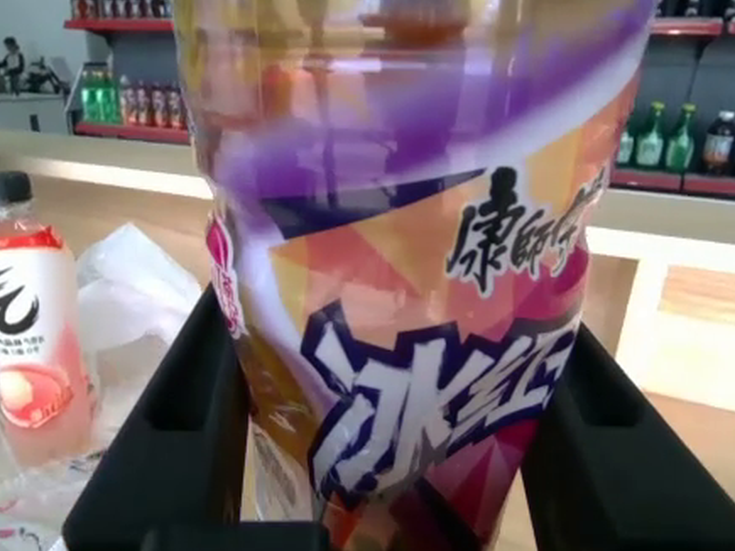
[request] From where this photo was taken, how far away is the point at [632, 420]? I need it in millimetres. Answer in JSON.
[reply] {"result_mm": 82}
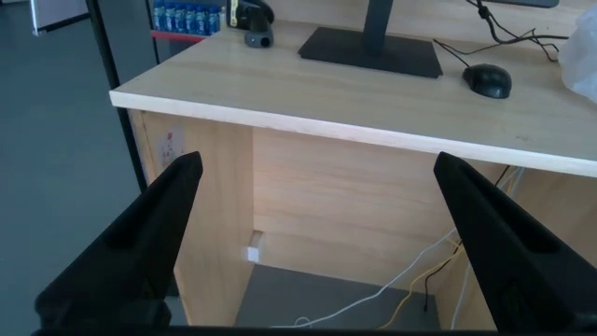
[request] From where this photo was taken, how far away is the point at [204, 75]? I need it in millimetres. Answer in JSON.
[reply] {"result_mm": 382}
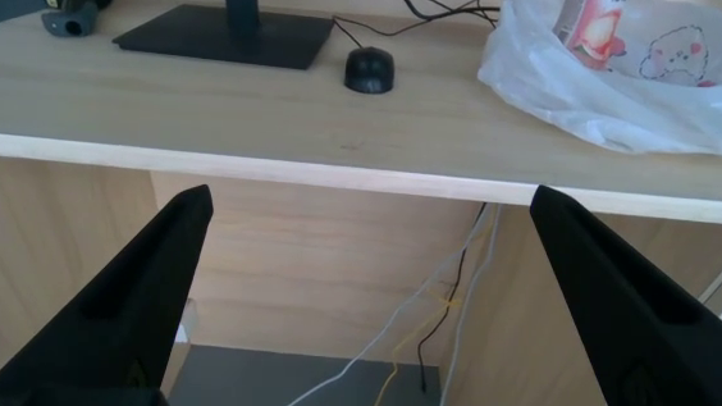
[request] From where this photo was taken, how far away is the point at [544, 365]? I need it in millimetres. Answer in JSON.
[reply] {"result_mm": 625}
